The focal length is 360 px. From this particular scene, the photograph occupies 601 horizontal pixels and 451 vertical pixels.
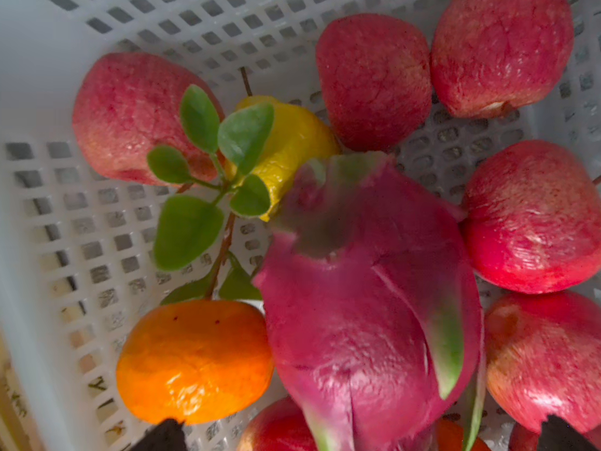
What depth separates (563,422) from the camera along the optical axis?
78 mm

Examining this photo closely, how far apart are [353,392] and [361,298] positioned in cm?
2.9

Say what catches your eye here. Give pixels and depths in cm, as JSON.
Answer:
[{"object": "orange", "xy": [193, 361], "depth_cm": 14.8}, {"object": "dragon fruit", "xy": [368, 299], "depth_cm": 11.2}]

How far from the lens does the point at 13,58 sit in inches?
6.12

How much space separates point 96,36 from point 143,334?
112 millimetres

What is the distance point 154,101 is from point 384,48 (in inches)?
3.65

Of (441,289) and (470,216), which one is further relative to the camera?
(470,216)

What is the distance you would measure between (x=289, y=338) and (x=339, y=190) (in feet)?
0.165

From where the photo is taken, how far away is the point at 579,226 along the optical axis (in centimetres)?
11.4

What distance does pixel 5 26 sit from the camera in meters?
0.148

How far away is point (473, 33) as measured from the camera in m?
0.127

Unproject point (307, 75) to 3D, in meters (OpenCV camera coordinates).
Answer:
(0.005, -0.073, 0.191)

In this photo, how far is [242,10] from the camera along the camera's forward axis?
0.514ft

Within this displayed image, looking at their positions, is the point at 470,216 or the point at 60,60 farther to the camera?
the point at 60,60

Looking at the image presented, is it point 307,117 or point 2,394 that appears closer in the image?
point 307,117

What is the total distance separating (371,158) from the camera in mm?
131

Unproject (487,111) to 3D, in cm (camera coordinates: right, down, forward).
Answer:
(8.2, -4.7, 14.7)

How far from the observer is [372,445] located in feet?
0.409
